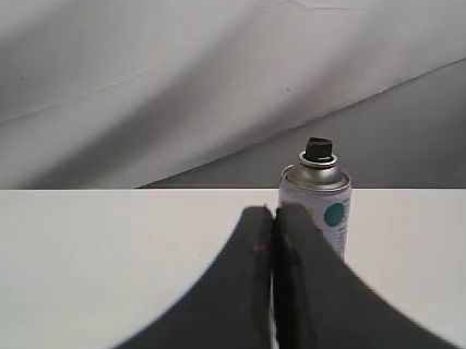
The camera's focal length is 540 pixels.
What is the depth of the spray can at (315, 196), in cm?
43.5
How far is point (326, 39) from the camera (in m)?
0.94
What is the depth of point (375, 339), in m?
0.07
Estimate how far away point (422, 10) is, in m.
0.97
